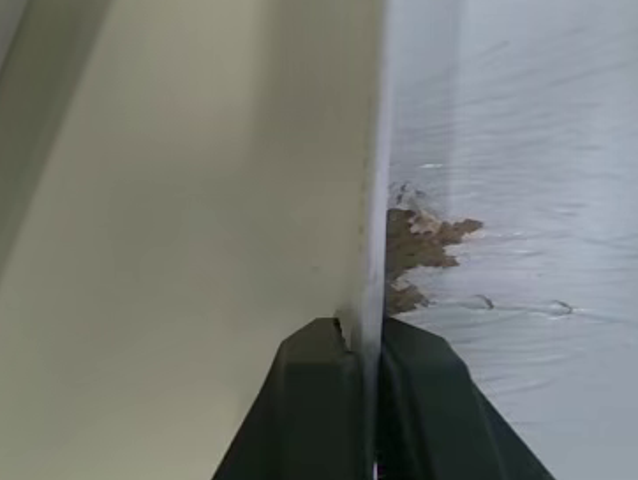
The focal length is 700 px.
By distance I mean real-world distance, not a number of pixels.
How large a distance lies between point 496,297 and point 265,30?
6.1 cm

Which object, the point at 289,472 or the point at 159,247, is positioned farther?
the point at 159,247

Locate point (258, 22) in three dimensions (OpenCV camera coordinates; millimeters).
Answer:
(-11, -38, 125)

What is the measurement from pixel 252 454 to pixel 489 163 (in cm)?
7.1

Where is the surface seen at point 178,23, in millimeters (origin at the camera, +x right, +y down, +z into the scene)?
(-25, -38, 126)

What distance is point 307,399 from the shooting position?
7.2cm

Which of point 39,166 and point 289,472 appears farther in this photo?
point 39,166

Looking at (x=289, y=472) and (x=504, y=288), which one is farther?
(x=504, y=288)

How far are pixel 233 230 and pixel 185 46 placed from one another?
34 millimetres

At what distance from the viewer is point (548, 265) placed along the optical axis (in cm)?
11.8

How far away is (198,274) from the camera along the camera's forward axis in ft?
0.40

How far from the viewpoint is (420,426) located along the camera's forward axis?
0.225 feet

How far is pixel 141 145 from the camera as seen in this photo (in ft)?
0.41

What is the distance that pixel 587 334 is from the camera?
117 millimetres

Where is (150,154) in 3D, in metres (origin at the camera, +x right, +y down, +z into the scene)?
(-0.030, -0.015, 0.124)

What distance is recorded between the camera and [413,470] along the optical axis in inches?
2.57

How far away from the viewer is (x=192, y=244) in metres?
0.12

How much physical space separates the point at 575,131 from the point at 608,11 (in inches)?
0.85

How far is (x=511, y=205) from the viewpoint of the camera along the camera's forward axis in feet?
0.39

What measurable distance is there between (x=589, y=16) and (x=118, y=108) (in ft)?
0.27
